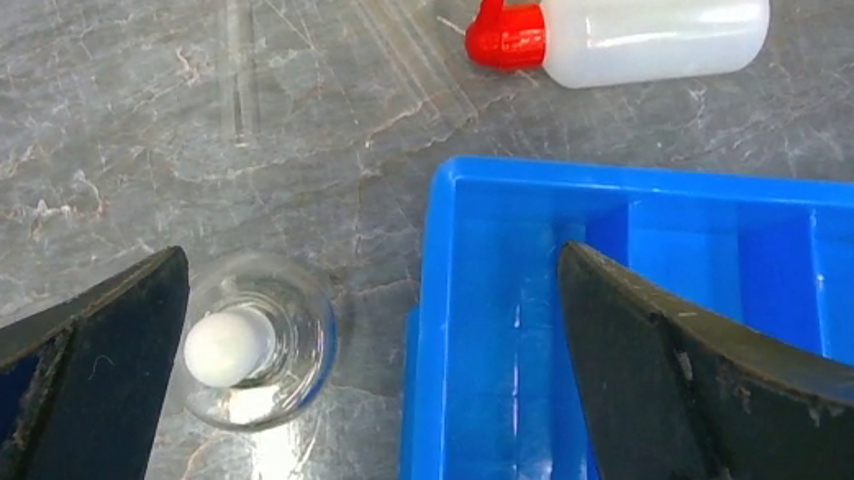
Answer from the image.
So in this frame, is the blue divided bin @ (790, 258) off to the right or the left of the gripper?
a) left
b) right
b) right
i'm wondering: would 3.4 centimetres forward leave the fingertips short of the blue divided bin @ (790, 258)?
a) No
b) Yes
b) Yes
